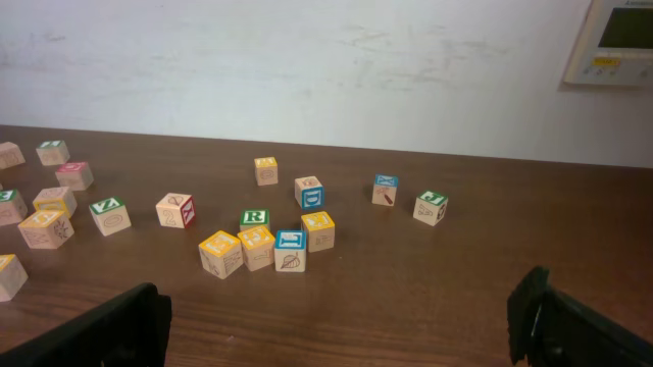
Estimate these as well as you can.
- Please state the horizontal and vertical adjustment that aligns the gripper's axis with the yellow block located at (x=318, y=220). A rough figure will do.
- Left by 1 cm and down by 12 cm
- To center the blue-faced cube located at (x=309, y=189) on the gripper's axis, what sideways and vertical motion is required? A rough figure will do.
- Left by 2 cm and down by 12 cm
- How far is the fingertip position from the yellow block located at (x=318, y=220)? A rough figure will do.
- 27 cm
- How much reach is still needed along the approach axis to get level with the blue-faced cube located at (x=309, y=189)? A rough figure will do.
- 32 cm
